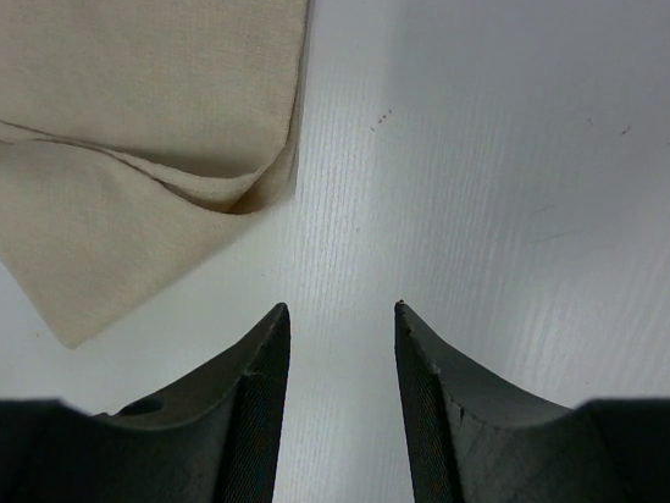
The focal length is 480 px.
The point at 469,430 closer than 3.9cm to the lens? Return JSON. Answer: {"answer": false}
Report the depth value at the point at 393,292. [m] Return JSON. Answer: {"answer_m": 0.260}
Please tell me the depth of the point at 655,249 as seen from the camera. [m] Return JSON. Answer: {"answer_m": 0.204}
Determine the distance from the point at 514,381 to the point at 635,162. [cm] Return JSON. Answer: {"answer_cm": 12.3}
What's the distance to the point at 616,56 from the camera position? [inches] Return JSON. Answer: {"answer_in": 7.4}
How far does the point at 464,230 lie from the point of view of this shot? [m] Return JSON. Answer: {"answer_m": 0.234}
